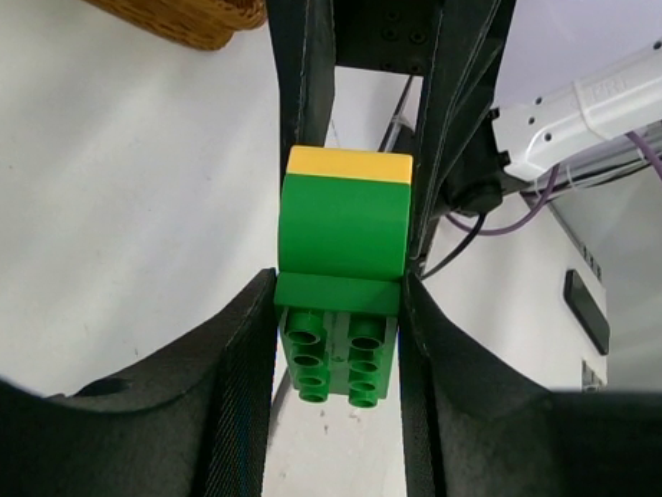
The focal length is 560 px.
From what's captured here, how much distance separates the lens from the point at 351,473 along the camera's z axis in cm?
46.2

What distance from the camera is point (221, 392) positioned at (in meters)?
0.088

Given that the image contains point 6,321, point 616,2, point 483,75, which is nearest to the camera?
point 483,75

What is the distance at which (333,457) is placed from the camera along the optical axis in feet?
1.481

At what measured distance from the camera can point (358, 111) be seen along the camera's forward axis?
0.616m

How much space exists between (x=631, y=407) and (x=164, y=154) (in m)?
0.417

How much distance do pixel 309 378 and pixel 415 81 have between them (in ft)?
2.052

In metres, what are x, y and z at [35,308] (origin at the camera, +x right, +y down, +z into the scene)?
(-0.167, 0.033, 0.328)

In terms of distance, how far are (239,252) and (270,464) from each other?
156 mm

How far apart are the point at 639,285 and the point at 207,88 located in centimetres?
95.8

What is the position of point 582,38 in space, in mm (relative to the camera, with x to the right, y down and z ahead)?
(332, -278, 707)

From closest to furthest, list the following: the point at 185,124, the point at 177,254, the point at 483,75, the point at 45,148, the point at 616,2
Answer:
the point at 483,75 → the point at 45,148 → the point at 177,254 → the point at 185,124 → the point at 616,2

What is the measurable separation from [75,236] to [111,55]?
14.2 cm

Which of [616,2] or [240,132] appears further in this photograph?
[616,2]

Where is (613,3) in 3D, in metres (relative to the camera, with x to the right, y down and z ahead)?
(0.353, -0.306, 0.662)

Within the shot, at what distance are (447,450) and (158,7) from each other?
1.399ft

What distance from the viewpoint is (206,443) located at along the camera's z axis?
8.0 cm

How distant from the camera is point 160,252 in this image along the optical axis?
1.291 ft

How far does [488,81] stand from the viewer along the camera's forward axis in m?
0.175

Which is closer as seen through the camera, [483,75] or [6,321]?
[483,75]

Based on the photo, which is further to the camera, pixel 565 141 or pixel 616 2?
pixel 616 2

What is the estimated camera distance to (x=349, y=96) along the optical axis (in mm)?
608

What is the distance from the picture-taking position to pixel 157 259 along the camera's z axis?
15.41 inches
